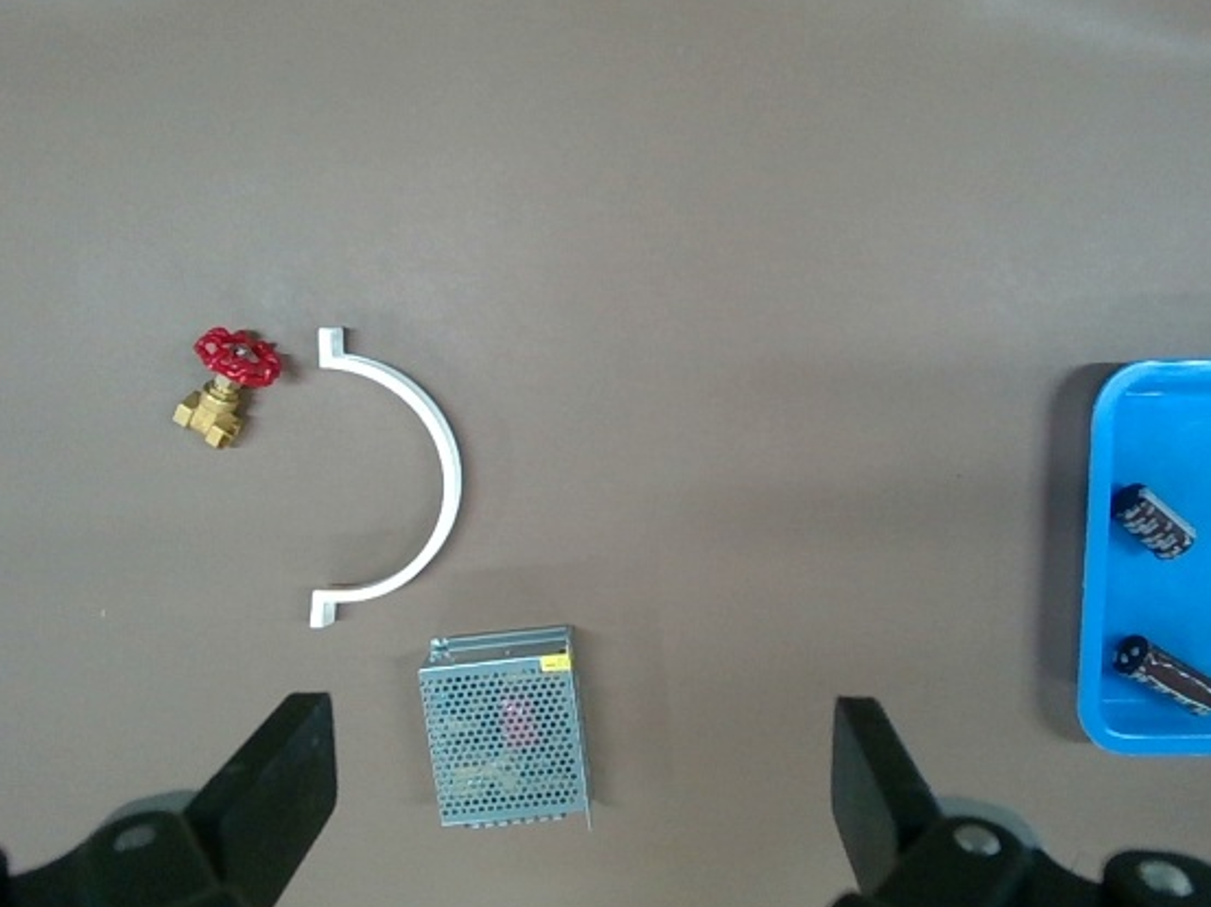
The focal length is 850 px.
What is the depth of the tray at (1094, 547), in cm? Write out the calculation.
Actual span ≈ 26.4 cm
Edge pixels: (1203, 361), (1203, 755)
Span in the image = 755 - 361 = 394 px
Distance = focal length * actual span / span in the image = 850 * 26.4 / 394 = 57.0 cm
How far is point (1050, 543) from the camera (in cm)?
58.0
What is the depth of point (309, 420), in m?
0.566
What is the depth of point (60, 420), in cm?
56.4
